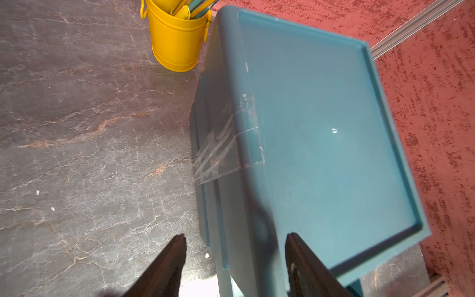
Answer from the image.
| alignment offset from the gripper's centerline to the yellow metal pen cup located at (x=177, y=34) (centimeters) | 9.2 left; 11.8 up |
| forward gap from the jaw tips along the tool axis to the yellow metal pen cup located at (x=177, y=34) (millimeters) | 249 |
